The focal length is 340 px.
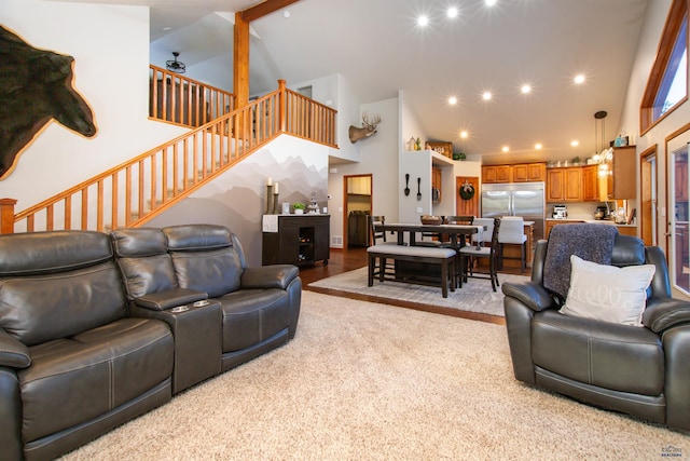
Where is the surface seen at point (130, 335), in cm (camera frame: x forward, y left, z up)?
(170, 109, -53)

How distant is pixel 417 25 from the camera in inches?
231

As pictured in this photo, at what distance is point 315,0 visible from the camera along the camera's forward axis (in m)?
5.82

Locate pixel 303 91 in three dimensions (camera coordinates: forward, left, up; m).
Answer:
(8.38, 1.04, 3.48)

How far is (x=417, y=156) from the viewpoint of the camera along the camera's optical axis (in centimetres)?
761

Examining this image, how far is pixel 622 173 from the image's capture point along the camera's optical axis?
5.41 meters

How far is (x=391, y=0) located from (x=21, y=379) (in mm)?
6369

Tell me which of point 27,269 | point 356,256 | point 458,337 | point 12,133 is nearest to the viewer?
point 27,269

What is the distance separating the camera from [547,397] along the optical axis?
6.29ft

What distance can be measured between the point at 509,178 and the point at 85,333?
31.4 feet

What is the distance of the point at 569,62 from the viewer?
232 inches

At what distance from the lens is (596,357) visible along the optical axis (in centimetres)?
172

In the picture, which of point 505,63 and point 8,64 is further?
point 505,63

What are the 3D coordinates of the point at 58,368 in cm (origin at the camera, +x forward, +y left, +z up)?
(140, 120, -58)

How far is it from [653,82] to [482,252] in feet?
11.2

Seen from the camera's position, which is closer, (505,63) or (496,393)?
(496,393)

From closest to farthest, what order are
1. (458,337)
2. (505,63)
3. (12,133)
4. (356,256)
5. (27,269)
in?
1. (27,269)
2. (458,337)
3. (12,133)
4. (505,63)
5. (356,256)

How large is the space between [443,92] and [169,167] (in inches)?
222

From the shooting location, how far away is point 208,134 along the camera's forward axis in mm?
5246

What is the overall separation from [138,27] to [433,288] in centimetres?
558

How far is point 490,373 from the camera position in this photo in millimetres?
2201

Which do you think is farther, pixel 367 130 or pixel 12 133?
pixel 367 130

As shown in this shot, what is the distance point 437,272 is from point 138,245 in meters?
3.62
